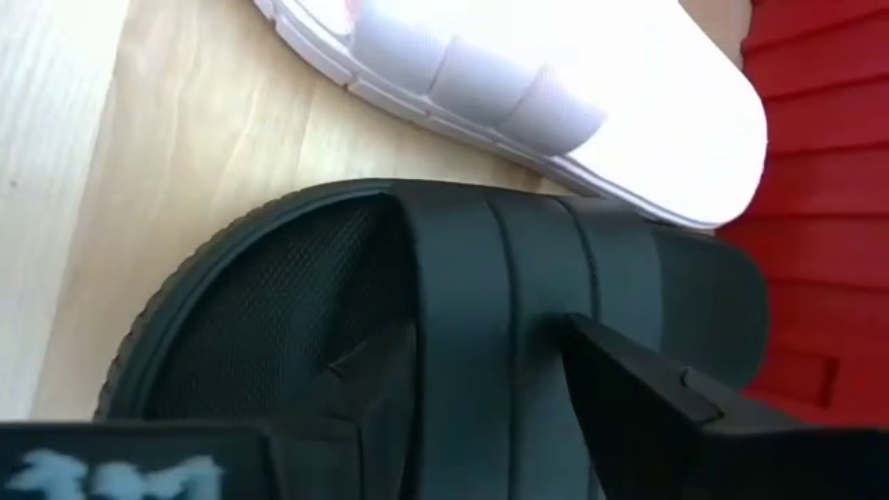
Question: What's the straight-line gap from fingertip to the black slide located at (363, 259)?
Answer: Around 1.4 in to the black slide located at (363, 259).

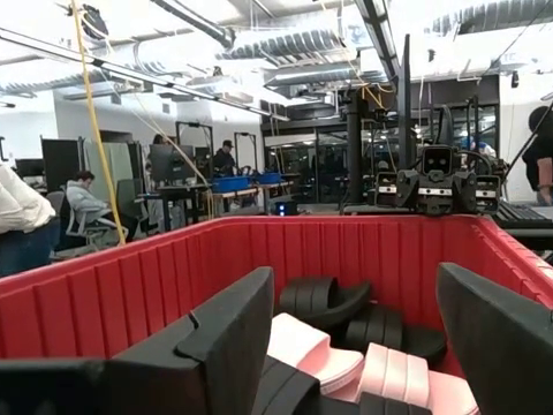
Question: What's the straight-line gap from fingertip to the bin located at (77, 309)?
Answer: Around 13.9 in to the bin located at (77, 309).

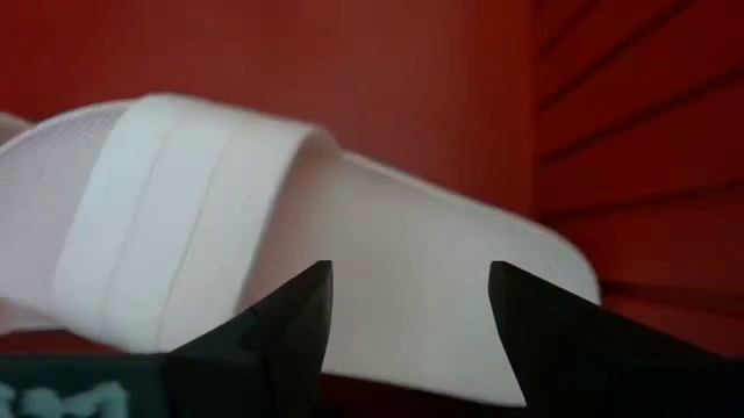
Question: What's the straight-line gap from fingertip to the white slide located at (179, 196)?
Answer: Around 3.1 in to the white slide located at (179, 196).

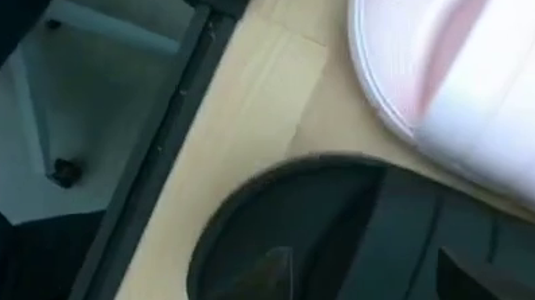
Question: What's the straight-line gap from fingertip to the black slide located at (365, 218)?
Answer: Around 2.3 in to the black slide located at (365, 218).

